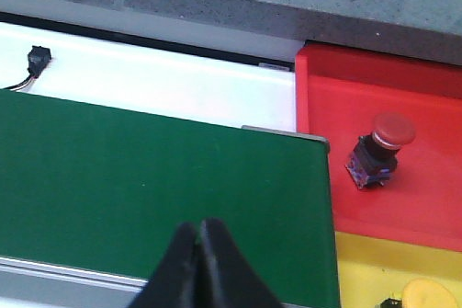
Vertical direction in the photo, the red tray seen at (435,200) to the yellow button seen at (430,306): down.
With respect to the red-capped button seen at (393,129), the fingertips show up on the left side of the frame.
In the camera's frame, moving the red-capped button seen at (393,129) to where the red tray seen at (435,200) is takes 5.9cm right, 6.8cm down and 4.4cm forward.
